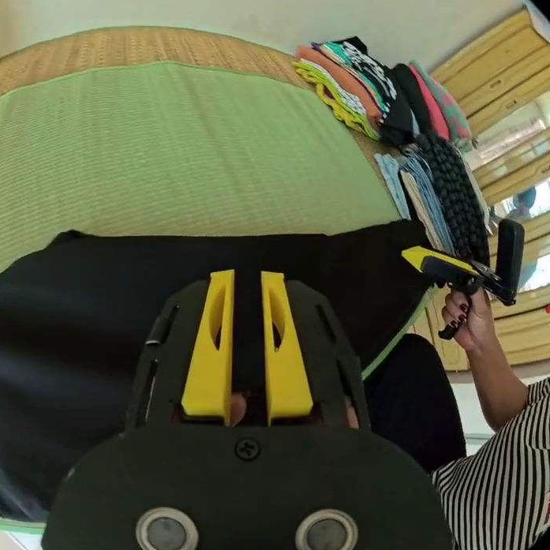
Input: Depth of the surface at (319, 163) from the viewer?
Output: I'd estimate 0.485 metres.
Input: What's the extra depth of the surface at (399, 126) beyond the surface at (140, 110)?
Output: Estimated 0.301 metres.
Input: Could you figure out which of the surface at (260, 173) and the surface at (295, 118) is farther away?
Output: That's the surface at (295, 118).
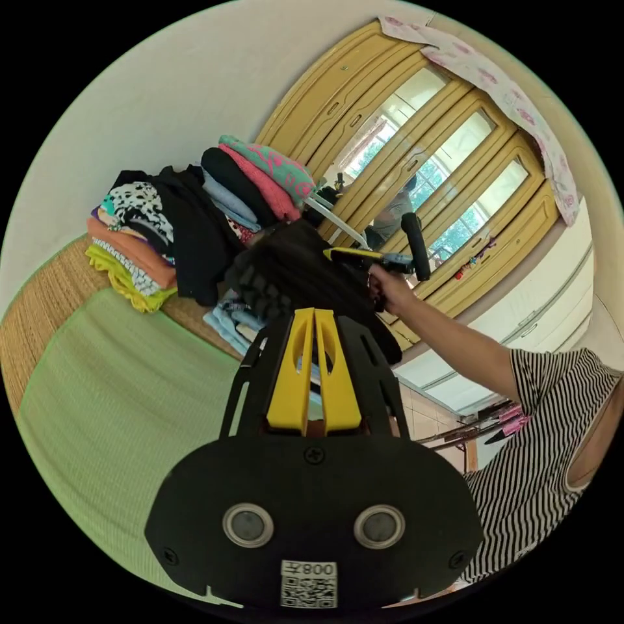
Input: Depth of the surface at (335, 383) from the viewer?
Output: I'd estimate 0.076 metres.
Input: What's the extra depth of the surface at (375, 401) beyond the surface at (352, 463)?
Output: Estimated 0.024 metres.
Input: Could you figure out which of the surface at (344, 462) and the surface at (330, 395) is farther away?
Output: That's the surface at (330, 395).
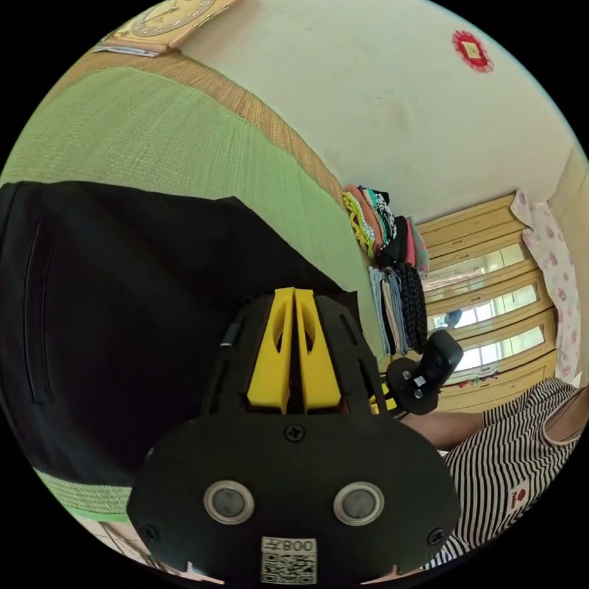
Input: Depth of the surface at (346, 177) from the viewer?
Output: I'd estimate 1.027 metres.
Input: What's the extra depth of the surface at (301, 249) beyond the surface at (194, 223)?
Output: Estimated 0.246 metres.
Input: Could you figure out which of the surface at (213, 427) and the surface at (442, 197) is farther away?
Output: That's the surface at (442, 197).
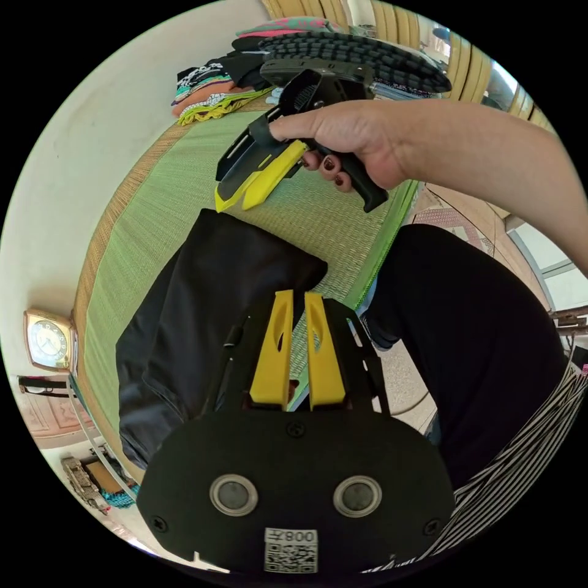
Input: Depth of the surface at (251, 386) from the viewer?
Output: I'd estimate 0.066 metres.
Input: Could you figure out which of the surface at (202, 224) and the surface at (272, 285) is farther away?
Output: That's the surface at (202, 224).
